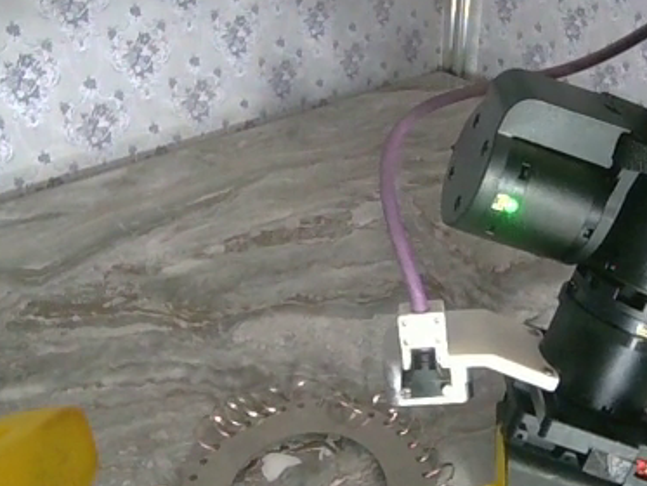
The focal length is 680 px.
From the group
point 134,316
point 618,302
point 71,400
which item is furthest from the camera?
point 134,316

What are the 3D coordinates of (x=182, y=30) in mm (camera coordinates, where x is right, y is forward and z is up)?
(-151, 749, 231)

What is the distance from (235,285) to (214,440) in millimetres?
153

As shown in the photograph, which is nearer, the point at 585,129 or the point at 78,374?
the point at 585,129

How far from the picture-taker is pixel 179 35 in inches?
29.45

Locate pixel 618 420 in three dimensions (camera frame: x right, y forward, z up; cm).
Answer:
(12.6, 28.3, -7.7)

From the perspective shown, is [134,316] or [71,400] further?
[134,316]

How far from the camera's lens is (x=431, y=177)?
2.288 feet

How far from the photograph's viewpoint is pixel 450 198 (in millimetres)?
289

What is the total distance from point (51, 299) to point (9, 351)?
57 mm

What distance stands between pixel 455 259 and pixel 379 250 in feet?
0.216

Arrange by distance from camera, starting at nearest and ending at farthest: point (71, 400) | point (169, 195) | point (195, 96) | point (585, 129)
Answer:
1. point (585, 129)
2. point (71, 400)
3. point (169, 195)
4. point (195, 96)

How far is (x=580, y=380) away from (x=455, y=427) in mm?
150

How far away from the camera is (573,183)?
0.830ft

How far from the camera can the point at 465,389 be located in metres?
0.305

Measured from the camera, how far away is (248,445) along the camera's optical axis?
0.421 m

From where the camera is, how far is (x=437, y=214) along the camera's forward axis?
2.085 feet

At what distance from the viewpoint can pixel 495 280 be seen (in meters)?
0.545

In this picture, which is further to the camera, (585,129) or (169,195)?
(169,195)

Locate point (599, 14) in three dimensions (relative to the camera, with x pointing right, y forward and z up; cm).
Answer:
(35.9, 83.0, 29.8)

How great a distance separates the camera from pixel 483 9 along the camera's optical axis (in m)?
0.974

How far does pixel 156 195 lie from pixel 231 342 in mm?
234

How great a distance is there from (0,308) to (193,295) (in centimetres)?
13.7
